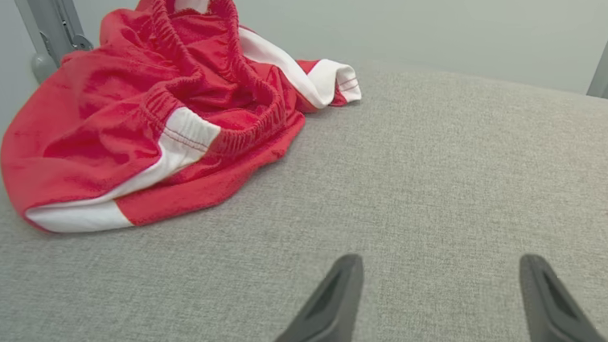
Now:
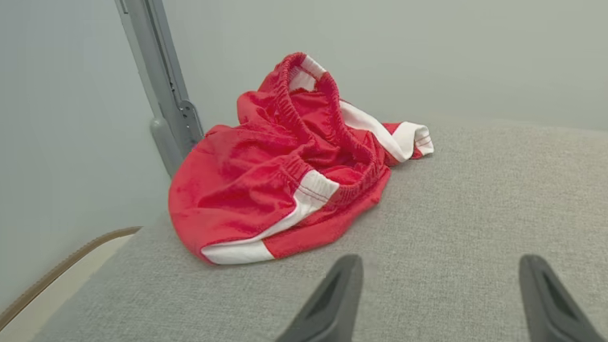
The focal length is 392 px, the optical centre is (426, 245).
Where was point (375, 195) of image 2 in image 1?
[280, 147]
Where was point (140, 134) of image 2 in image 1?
[20, 75]
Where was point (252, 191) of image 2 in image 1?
[102, 134]
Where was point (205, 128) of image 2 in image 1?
hidden
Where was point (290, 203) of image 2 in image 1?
[154, 152]
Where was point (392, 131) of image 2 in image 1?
[307, 70]
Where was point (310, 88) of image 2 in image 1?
[202, 9]
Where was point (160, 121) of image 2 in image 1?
[44, 58]
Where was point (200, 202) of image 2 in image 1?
[46, 150]
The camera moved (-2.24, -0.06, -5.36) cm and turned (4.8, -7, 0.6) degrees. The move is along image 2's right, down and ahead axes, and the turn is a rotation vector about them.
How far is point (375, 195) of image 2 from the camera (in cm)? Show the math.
In image 1: (280, 147)
Lens distortion: small
With the camera's turn undone = (280, 147) rotated by (-4.8, 7, -0.6) degrees = (334, 185)
Parallax in x = 334 − 375 = -41 px
Pixels from centre = 334 − 426 = -92 px
Depth = (focal length × move right − pixels from centre × move ahead) ÷ parallax = (392 × (-2.24) − (-92) × (-5.36)) ÷ (-41) = (-878.08 − 493.12) ÷ (-41) = -1371.2 ÷ (-41) = 33.4 cm
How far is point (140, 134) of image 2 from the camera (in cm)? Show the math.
In image 1: (20, 75)
Lens distortion: too large to triangulate
Estimated depth ≈ 71.3 cm
